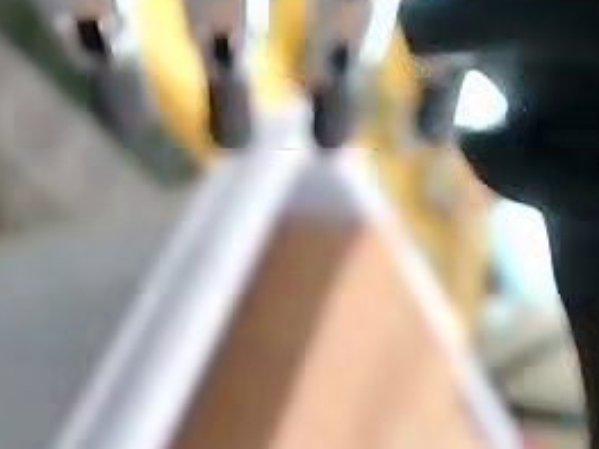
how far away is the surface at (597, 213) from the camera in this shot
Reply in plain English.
Around 64 mm.
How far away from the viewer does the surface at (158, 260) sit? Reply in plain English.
About 275 mm from the camera.
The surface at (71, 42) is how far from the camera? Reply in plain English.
About 138 mm from the camera.
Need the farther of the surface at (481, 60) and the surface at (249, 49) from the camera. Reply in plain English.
My answer is the surface at (249, 49).
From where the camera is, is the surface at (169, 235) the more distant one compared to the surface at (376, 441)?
no
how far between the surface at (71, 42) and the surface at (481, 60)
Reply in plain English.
Straight line: 93 mm.
